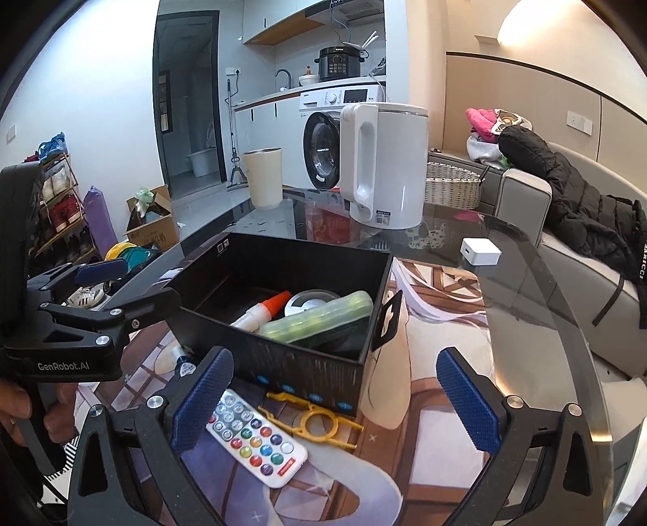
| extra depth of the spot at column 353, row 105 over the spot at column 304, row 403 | 0.121m |
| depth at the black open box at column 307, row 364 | 0.136m |
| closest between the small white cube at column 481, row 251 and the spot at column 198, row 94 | the small white cube at column 481, row 251 |
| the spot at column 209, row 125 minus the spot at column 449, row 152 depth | 1.695m |
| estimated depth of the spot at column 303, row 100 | 1.254m |
